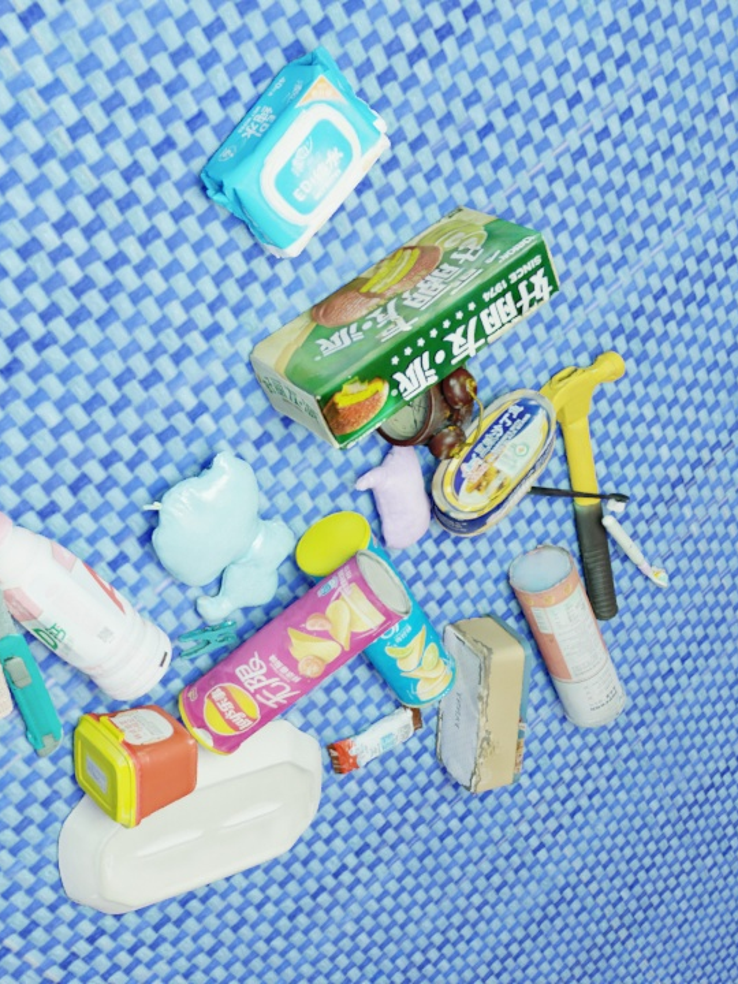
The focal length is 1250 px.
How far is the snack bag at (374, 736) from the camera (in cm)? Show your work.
Opposite edges: (331, 763), (421, 717)
Physical span parallel to the image plane ≈ 10.1 cm
Apparent span = √((421 − 331)² + (763 − 717)²) = 101 px
Depth = focal length × physical span ÷ apparent span = 1250 × 10.1 ÷ 101 = 125.0 cm
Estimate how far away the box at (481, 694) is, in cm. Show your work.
Opposite edges: (481, 616), (477, 794)
Physical span parallel to the image plane ≈ 17.9 cm
Apparent span = √((481 − 477)² + (794 − 616)²) = 178 px
Depth = focal length × physical span ÷ apparent span = 1250 × 17.9 ÷ 178 = 125.7 cm
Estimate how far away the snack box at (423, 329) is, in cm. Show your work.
Opposite edges: (279, 411), (539, 234)
Physical span parallel to the image plane ≈ 25.8 cm
Apparent span = √((539 − 279)² + (411 − 234)²) = 315 px
Depth = focal length × physical span ÷ apparent span = 1250 × 25.8 ÷ 315 = 102.4 cm
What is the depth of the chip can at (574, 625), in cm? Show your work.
Opposite edges: (533, 549), (608, 724)
Physical span parallel to the image plane ≈ 20.0 cm
Apparent span = √((608 − 533)² + (724 − 549)²) = 190 px
Depth = focal length × physical span ÷ apparent span = 1250 × 20.0 ÷ 190 = 131.6 cm
